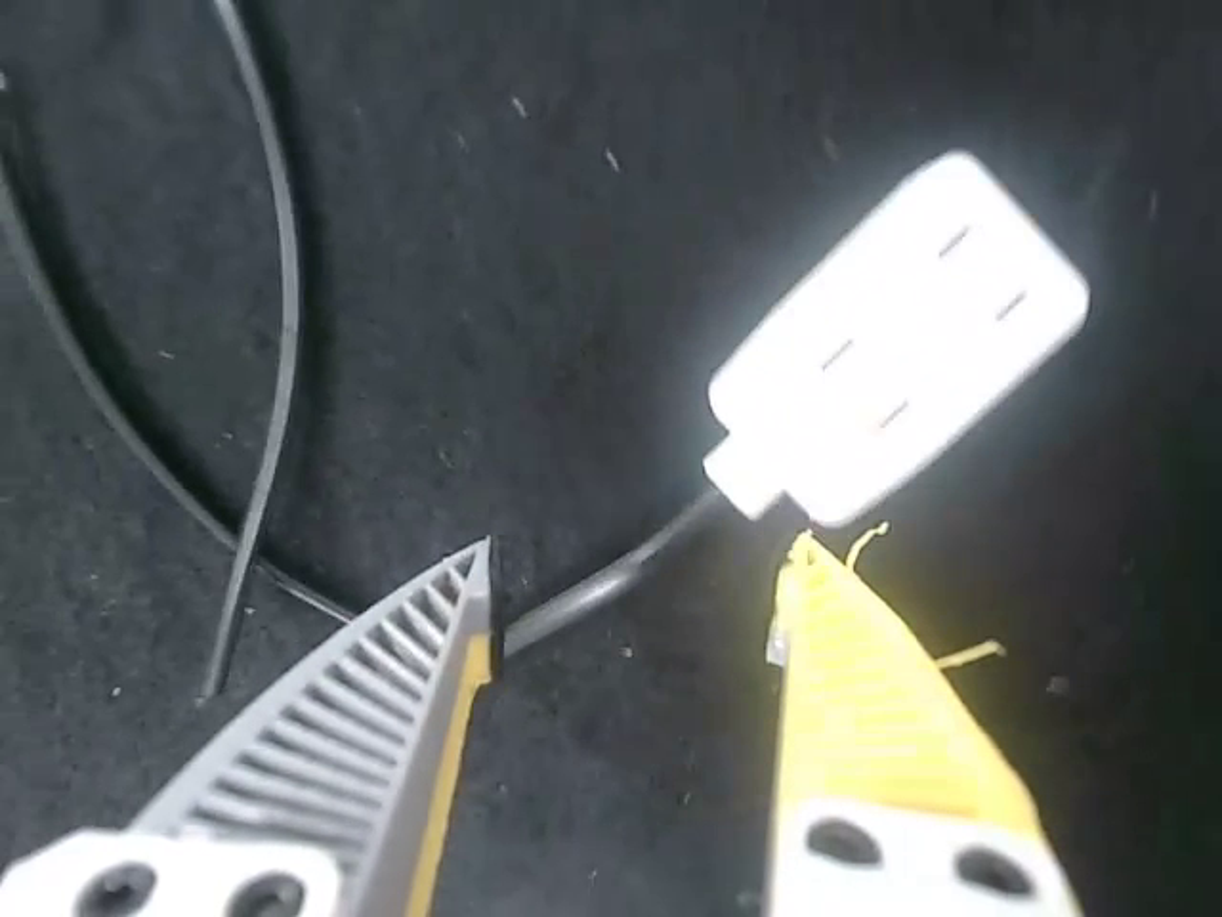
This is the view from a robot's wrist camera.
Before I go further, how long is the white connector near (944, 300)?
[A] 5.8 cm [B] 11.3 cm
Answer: [A]
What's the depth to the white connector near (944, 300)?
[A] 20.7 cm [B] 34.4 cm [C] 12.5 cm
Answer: [C]
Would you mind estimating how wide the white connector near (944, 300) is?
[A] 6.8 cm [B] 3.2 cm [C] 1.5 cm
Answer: [B]
